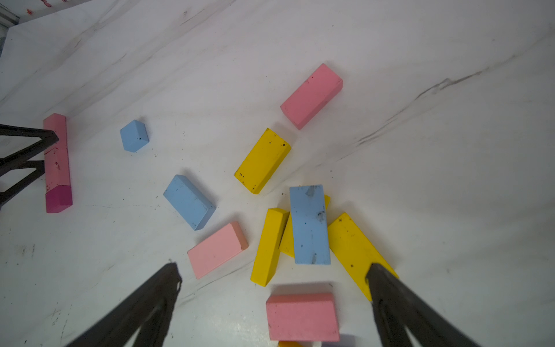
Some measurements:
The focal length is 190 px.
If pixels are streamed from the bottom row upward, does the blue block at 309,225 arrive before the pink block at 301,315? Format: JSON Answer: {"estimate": "no"}
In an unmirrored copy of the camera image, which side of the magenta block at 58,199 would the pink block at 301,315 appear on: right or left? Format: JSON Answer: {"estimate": "right"}
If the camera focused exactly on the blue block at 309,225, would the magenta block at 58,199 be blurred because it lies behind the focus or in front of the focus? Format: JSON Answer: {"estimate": "behind the focus"}
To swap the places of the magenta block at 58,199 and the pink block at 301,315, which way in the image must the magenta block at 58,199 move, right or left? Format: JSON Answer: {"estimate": "right"}
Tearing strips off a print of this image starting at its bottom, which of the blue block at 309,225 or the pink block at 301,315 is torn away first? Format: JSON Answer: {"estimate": "the pink block"}
